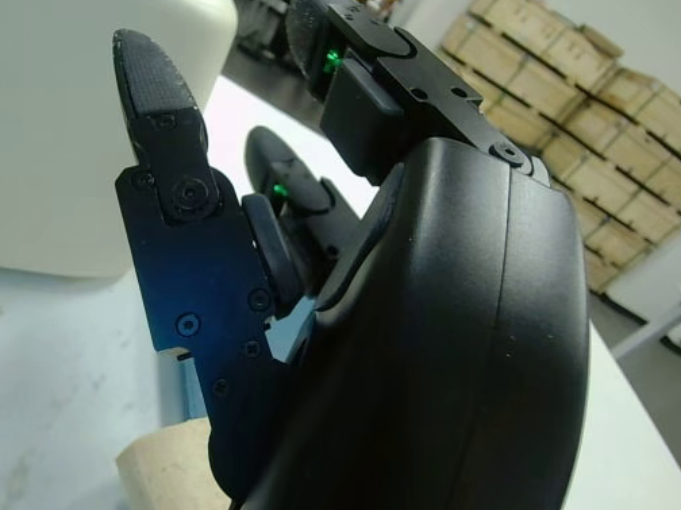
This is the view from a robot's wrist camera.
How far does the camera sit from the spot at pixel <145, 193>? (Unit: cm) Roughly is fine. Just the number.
7
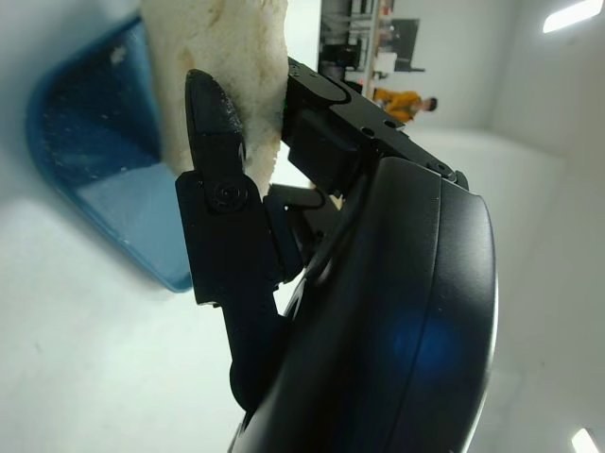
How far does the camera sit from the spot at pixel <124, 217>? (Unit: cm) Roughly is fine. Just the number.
17
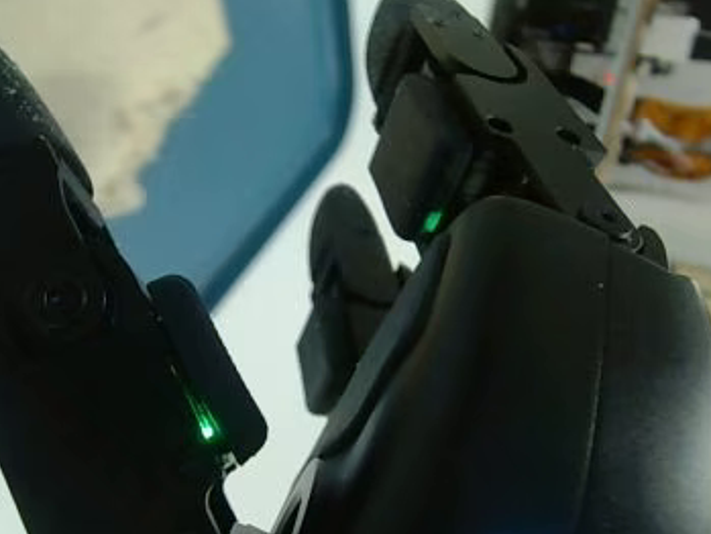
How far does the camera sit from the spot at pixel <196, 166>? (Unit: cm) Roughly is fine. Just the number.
28
